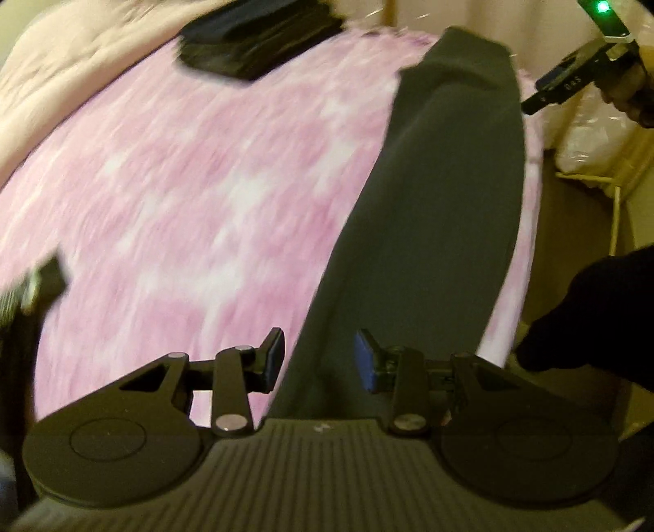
1. distance from camera to pixel (178,175)? Use inches.
approx. 14.8 inches
2. Which one is farther, camera-wise: pixel (189,102) or pixel (131,230)?
pixel (189,102)
3. What's the z-distance of pixel (353,307) from the camera? Use inches.
approx. 10.1 inches
4. Now determine: pixel (235,336) or pixel (200,213), which is farther from the camera?
pixel (200,213)
5. Work out how far pixel (131,230) is from pixel (200,213). Use inches.
approx. 4.3 inches
6. What's the depth of pixel (435,352) in this frame? Use inches.
approx. 9.1 inches
